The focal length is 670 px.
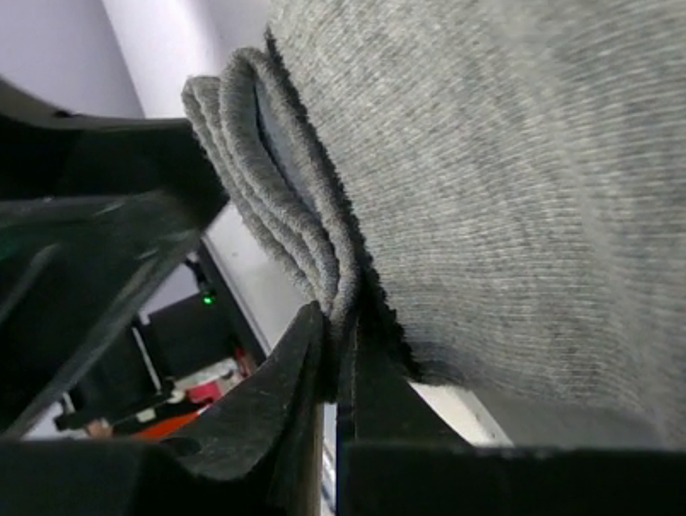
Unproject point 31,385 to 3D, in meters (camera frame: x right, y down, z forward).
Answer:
(-0.085, 0.035, 0.186)

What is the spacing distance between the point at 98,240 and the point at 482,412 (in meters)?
0.100

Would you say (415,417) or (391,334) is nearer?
(415,417)

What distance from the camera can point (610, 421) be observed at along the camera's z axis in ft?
0.290

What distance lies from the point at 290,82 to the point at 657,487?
115mm

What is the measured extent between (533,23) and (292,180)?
0.094 metres

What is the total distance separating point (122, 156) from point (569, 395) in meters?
0.170

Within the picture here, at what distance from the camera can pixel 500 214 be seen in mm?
85

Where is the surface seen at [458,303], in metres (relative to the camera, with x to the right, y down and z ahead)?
(0.018, 0.007, 0.105)

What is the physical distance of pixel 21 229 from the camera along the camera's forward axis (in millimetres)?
168

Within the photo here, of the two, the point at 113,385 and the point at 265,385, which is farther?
the point at 113,385

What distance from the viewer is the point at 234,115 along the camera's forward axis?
0.149 m

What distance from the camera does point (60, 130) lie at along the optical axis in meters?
0.219

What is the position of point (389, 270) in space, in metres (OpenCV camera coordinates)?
(0.009, 0.002, 0.125)

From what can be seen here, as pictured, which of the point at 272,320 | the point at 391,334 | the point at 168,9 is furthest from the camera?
the point at 272,320

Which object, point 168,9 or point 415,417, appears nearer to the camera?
point 415,417

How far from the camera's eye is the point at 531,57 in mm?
65

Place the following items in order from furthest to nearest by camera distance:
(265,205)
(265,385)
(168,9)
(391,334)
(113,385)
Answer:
1. (113,385)
2. (168,9)
3. (265,205)
4. (391,334)
5. (265,385)

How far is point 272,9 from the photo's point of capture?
0.131m

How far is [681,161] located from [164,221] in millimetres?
131

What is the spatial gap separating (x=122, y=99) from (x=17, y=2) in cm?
13.4

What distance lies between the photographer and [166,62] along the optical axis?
39.0 cm

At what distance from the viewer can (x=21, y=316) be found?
0.180m
